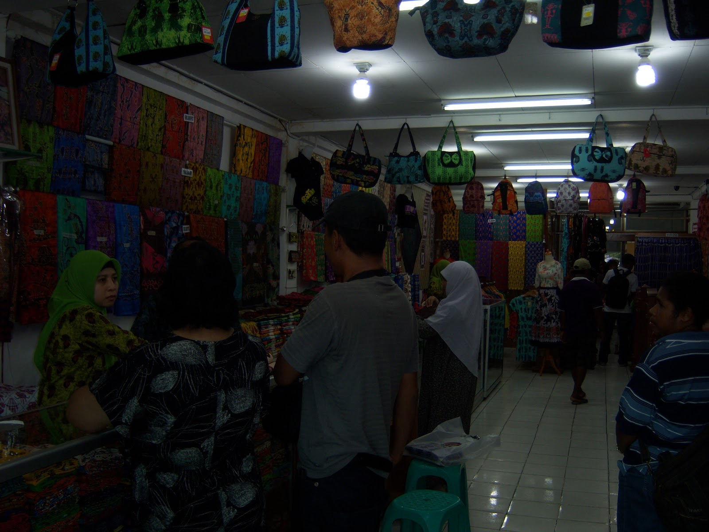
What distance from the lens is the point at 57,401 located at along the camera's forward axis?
2549 millimetres

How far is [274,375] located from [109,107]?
146 inches

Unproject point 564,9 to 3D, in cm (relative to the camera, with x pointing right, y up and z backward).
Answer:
(96, 118, -294)

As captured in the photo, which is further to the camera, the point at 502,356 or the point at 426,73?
the point at 502,356

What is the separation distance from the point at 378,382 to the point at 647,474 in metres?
1.21

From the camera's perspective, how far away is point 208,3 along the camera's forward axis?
4449 millimetres

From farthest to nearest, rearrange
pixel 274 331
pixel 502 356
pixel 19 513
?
pixel 502 356 → pixel 274 331 → pixel 19 513

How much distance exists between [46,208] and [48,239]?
0.67ft

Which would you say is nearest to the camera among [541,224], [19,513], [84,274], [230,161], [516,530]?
[19,513]

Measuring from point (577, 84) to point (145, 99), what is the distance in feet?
13.2

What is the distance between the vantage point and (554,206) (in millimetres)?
13125

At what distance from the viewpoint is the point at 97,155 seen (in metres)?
4.79

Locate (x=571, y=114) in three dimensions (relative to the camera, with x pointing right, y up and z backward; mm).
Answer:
(2428, 1694, -7184)

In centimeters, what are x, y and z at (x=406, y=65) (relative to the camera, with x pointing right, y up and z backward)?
(46, 178, -570)

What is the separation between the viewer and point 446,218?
13656mm

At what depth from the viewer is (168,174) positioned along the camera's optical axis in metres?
5.60

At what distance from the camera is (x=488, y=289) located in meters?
9.97

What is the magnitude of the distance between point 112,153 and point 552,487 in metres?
4.19

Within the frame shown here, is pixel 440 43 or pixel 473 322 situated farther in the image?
pixel 473 322

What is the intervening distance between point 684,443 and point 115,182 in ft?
13.9

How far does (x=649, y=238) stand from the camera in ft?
33.0

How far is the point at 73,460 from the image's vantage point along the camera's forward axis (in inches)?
74.2

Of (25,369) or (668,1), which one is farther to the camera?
(25,369)
